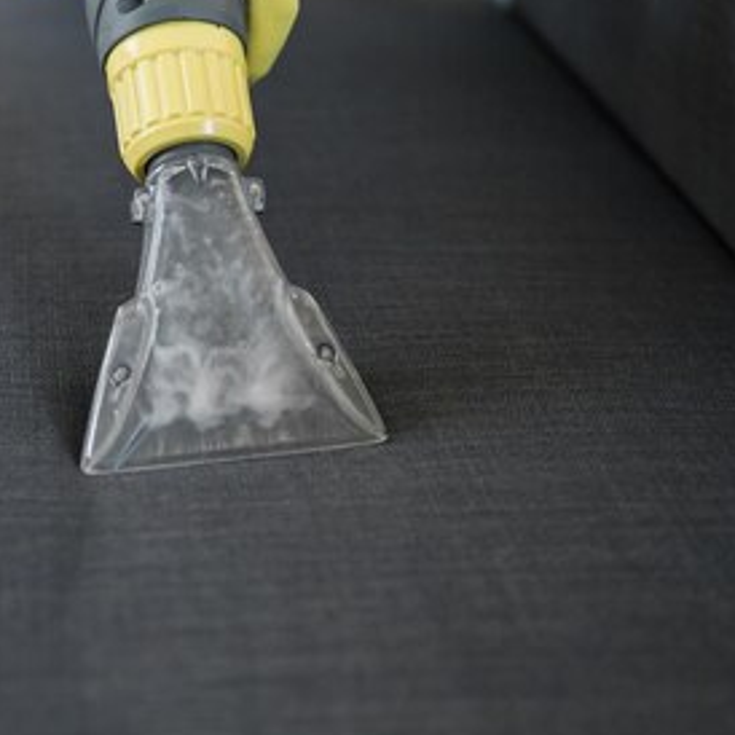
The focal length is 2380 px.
Can I get the width of the yellow plastic collar?
A. 0.104m B. 0.025m C. 0.013m D. 0.052m
Answer: D
Work out how far the upholstery cleaning tool is from the camera's viewpoint.
A. 0.613m B. 0.917m
Answer: B
Distance, the upholstery cleaning tool seen at <199, 221> to the yellow plastic collar seen at <178, 89>?
A. 0.051m B. 0.012m C. 0.019m D. 0.032m
Answer: A
